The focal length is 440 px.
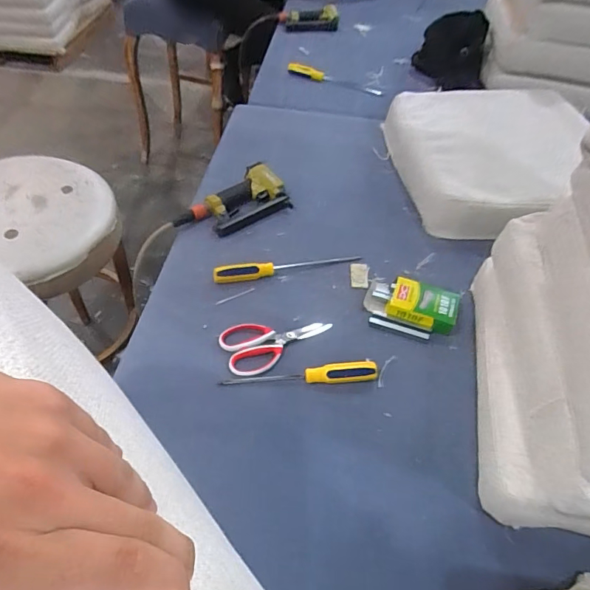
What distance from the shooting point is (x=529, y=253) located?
75.0 centimetres

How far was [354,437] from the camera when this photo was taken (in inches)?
25.71

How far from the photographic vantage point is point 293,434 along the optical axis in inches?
25.34

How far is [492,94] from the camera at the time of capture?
132.3 centimetres

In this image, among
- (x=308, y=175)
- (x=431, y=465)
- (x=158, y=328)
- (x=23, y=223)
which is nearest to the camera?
(x=431, y=465)

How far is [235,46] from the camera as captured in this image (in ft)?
7.163

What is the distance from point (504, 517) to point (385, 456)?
0.537 feet

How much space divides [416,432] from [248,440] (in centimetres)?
26.2

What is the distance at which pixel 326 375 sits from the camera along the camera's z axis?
70.9cm

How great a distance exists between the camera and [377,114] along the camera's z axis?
4.567ft

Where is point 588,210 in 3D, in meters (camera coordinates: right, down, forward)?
(0.381, -0.104, 0.652)

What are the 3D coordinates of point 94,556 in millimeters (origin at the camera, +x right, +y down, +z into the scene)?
(-74, 97, 145)

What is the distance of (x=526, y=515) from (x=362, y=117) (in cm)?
114.5

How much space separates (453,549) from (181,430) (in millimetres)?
402

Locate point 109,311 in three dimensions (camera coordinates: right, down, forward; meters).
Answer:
(-0.798, 0.076, 1.813)

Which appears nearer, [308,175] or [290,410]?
[290,410]

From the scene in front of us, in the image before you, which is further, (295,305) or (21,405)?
(295,305)

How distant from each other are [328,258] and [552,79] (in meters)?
1.090

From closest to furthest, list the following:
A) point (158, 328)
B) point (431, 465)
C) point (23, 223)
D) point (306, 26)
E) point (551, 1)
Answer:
1. point (431, 465)
2. point (158, 328)
3. point (23, 223)
4. point (551, 1)
5. point (306, 26)

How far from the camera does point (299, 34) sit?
1.812 m

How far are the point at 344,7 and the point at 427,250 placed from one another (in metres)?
1.551

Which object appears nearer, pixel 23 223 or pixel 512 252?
pixel 512 252

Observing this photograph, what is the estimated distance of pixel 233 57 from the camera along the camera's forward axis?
91.52 inches
